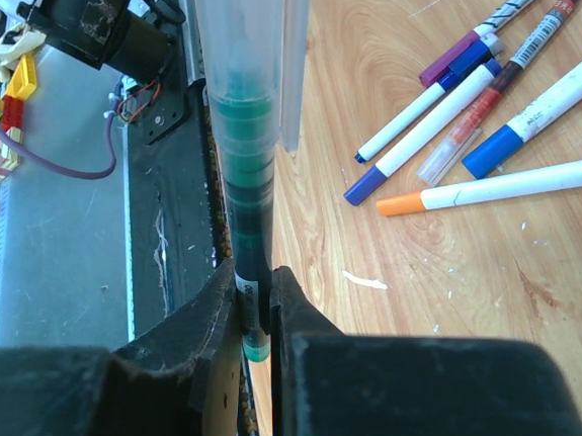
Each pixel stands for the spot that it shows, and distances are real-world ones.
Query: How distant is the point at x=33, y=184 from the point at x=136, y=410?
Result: 73.1 cm
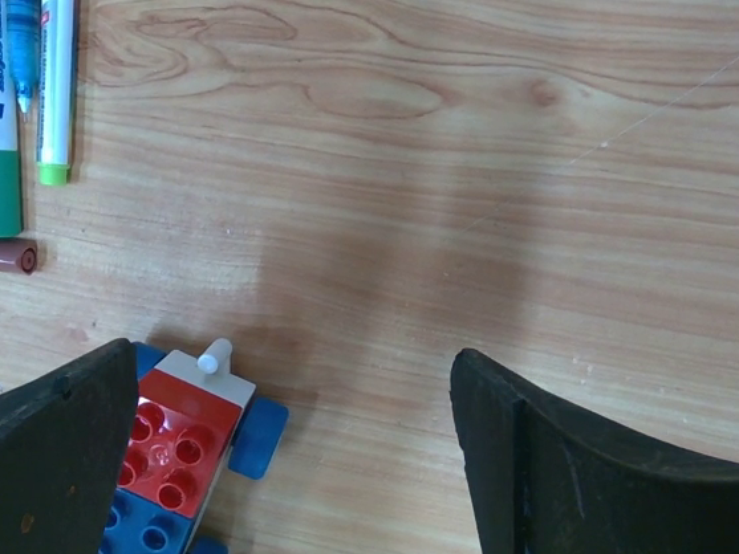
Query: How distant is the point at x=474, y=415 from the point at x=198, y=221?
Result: 11.7 cm
